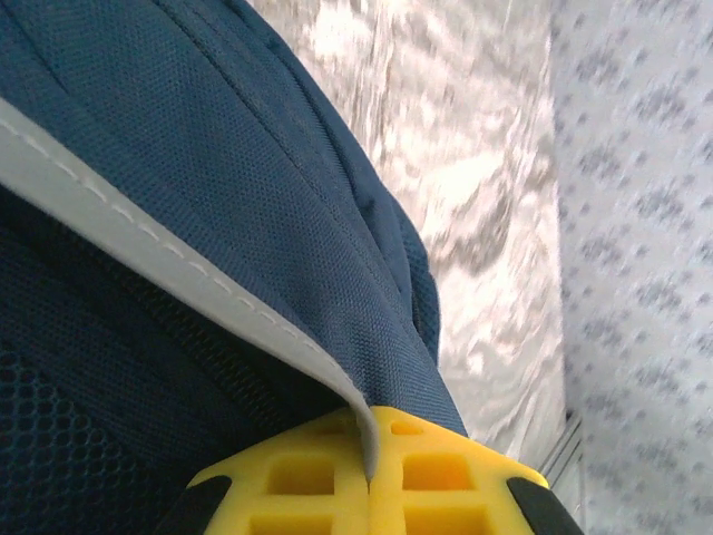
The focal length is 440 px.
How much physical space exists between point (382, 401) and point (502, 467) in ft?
0.109

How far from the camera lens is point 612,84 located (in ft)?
1.769

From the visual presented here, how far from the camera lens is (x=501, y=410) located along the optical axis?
455 mm

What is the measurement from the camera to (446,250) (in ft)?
1.180

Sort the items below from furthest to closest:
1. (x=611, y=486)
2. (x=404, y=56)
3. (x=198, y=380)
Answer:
(x=611, y=486) → (x=404, y=56) → (x=198, y=380)

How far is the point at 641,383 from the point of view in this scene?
60.3 cm

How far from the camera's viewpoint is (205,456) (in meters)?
0.087

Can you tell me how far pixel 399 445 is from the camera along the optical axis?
0.073 m

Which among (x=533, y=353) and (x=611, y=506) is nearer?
(x=533, y=353)

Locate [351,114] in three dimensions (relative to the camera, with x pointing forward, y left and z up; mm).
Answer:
(272, 2, 95)

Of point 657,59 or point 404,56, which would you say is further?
point 657,59

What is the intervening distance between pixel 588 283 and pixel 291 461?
64.7 cm

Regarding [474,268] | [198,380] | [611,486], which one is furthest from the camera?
[611,486]

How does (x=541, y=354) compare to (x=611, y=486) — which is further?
(x=611, y=486)

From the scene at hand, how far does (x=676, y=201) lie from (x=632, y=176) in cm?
5.8

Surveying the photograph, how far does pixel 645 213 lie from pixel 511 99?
10.19 inches

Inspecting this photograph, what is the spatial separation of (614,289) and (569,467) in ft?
0.875

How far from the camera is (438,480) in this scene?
7.3 cm

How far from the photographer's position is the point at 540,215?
0.507 meters

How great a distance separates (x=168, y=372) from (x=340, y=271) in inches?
1.63

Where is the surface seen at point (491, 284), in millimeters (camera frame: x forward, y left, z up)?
(424, -134, -17)

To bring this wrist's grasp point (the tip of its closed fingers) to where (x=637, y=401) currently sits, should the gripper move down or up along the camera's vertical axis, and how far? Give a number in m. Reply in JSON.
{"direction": "down", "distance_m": 0.155}

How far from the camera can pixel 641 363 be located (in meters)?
0.596

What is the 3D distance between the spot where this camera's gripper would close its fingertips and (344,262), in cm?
3.7

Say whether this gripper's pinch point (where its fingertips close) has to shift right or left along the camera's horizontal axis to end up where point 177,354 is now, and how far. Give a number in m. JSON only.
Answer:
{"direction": "left", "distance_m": 0.036}

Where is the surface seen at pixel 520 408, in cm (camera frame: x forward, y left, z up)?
(49.3, -18.9, -16.0)

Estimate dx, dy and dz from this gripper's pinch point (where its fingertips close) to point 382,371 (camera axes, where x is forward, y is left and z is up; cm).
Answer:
(0.4, -0.4, 1.1)
